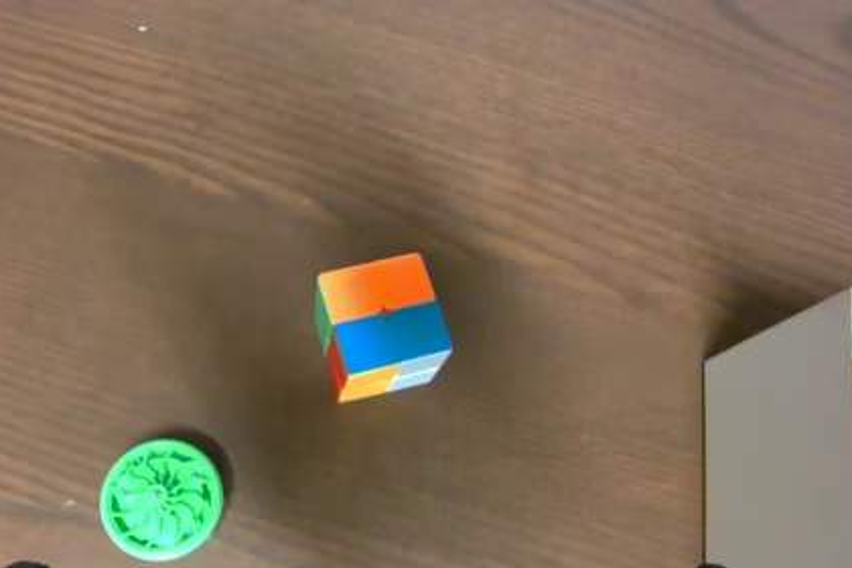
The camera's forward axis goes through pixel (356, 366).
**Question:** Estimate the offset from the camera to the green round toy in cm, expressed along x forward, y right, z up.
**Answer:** (28.3, -8.5, -5.5)

